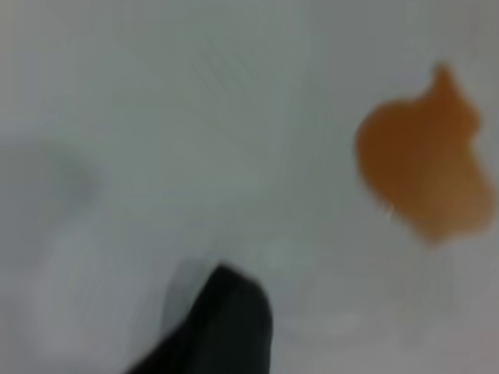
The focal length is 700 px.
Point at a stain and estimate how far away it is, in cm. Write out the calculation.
Location: (427, 165)
Endpoints: (391, 100), (475, 231)
Size in pixels = sqrt((475 - 391)^2 + (231 - 100)^2) = 156 px
True size: about 6.5 cm
Depth = focal length * true size / size in pixels = 700 * 6.5 / 156 = 29.2 cm
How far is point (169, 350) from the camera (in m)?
0.257
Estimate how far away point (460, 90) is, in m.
0.309
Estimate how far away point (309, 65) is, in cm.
29.8
